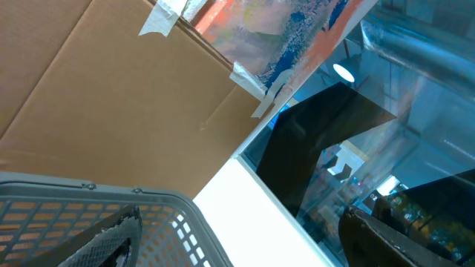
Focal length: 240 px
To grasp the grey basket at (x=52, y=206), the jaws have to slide left.
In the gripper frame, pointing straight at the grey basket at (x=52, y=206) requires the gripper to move down.
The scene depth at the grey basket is 38.9 centimeters.
